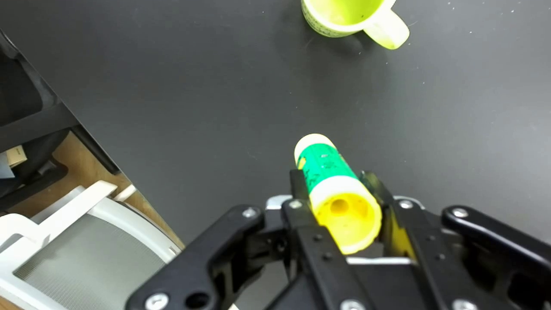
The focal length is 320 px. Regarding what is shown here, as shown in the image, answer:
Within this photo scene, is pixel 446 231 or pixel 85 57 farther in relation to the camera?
pixel 85 57

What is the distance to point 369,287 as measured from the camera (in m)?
0.086

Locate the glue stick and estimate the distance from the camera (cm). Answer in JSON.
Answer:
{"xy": [323, 163], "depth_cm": 16.2}

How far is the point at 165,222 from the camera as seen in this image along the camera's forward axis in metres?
0.462

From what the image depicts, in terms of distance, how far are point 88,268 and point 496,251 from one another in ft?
2.423

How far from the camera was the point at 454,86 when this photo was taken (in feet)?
1.231

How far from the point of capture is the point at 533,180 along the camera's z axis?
0.400 meters

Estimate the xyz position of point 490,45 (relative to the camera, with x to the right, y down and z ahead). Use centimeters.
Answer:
(24.2, -12.7, 36.0)

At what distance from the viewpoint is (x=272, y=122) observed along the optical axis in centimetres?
40.5

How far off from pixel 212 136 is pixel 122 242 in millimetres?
494

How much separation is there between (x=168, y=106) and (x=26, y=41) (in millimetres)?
190

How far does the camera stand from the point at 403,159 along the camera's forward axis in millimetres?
406

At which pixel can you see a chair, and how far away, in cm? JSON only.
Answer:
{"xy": [94, 258], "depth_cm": 67.5}

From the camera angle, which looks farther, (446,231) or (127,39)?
(127,39)

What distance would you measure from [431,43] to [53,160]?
93.8 centimetres

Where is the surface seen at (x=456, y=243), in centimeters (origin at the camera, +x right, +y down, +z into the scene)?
(6.6, 3.2, 11.6)

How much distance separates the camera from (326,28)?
0.300 meters

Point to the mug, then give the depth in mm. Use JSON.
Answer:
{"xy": [344, 13], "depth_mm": 353}

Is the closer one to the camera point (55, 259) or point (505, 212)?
point (505, 212)

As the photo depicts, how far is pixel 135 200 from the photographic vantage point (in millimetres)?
1057
